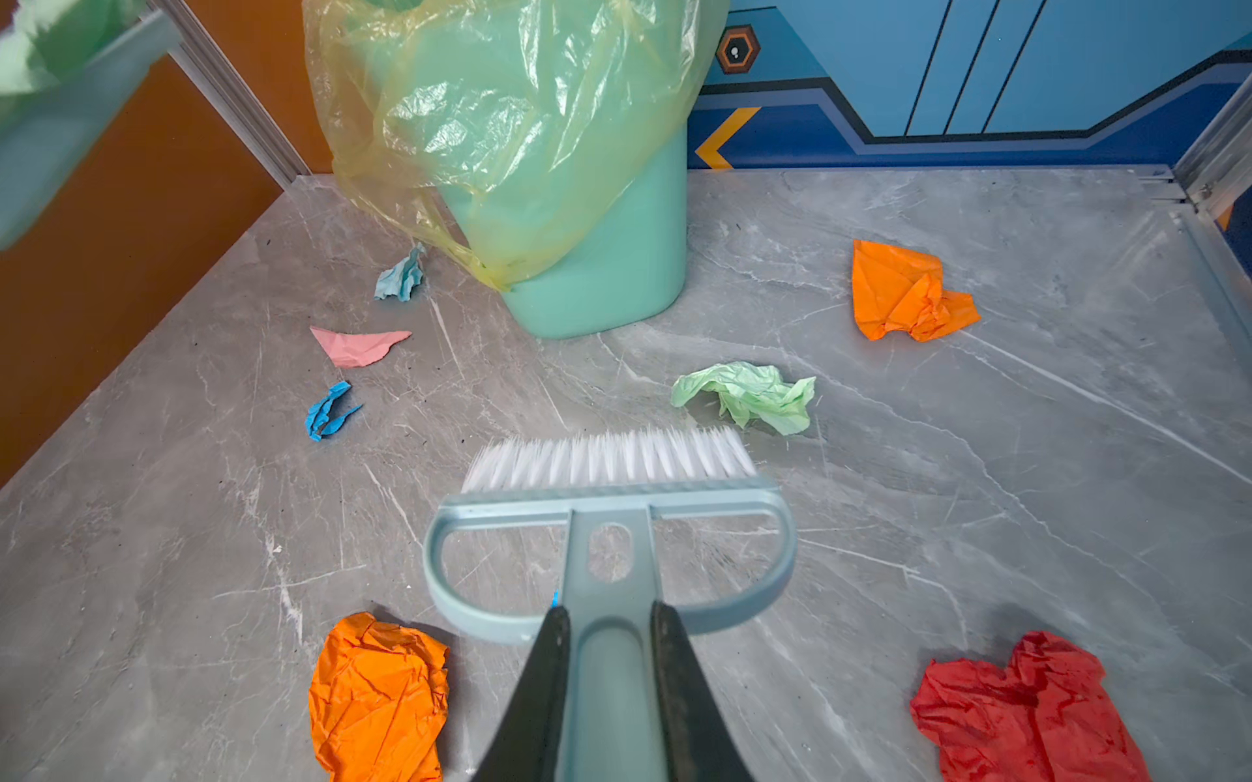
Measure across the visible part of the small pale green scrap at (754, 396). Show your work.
Physical size ≈ 9.8 cm
Opposite edges: (674, 384), (806, 404)
Size in the image = √((806 - 674)² + (404 - 384)²) = 134 px
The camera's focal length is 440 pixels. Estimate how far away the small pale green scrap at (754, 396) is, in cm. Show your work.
Distance = focal length · physical size / size in the image = 440 · 9.8 / 134 = 32.2 cm
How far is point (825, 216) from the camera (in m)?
0.469
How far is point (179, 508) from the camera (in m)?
0.422
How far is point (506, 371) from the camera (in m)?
0.437
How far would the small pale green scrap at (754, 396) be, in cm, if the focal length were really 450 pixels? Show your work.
Distance = focal length · physical size / size in the image = 450 · 9.8 / 134 = 32.9 cm
